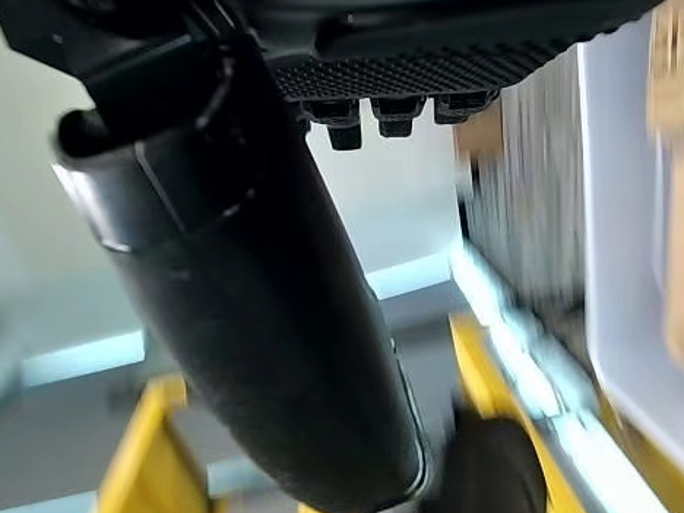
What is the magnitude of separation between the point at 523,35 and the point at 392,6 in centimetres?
2.0

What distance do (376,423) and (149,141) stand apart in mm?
64

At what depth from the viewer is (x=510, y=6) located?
53mm

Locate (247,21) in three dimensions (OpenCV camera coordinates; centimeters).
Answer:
(-1.1, -2.8, 5.3)

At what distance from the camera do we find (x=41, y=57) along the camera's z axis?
5.4 centimetres

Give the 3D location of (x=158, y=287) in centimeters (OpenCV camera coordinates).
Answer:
(-2.6, 0.4, 6.2)

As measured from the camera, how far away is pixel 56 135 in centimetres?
5.5

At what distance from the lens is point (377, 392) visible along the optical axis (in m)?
0.08

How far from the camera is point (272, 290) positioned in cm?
6.5

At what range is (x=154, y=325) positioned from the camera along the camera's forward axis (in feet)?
0.22

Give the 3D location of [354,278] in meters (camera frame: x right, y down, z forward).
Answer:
(0.002, 0.004, 0.077)

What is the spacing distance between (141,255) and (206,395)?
0.03 metres

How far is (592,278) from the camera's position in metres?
0.58

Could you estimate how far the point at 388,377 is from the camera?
0.285ft

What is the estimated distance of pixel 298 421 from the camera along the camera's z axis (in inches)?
3.13

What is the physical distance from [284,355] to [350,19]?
49mm

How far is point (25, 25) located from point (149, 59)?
1.4 cm
